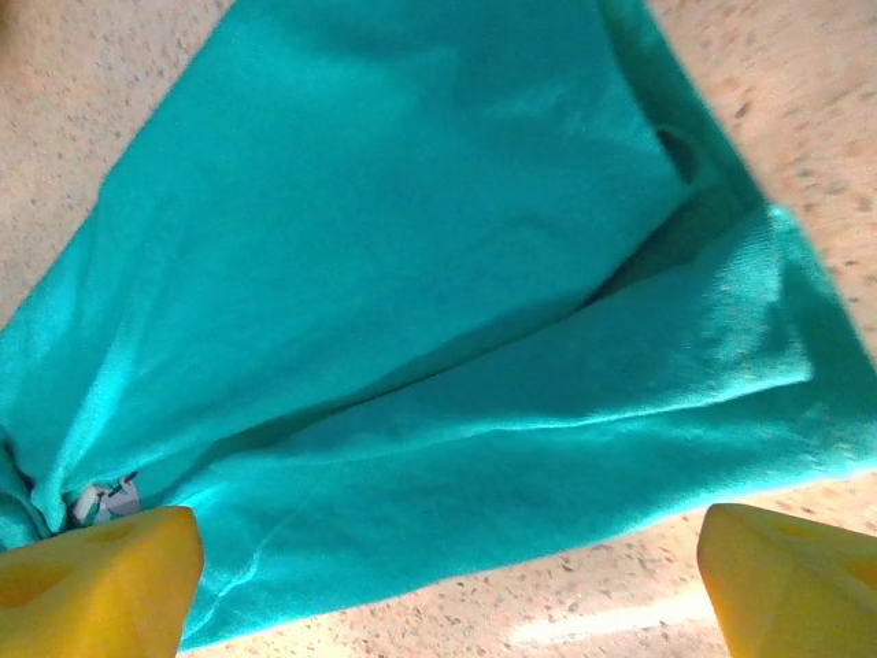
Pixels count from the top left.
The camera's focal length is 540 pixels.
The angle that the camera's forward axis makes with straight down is 32°.
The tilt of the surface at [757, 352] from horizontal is 23°.
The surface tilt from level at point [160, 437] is 12°.
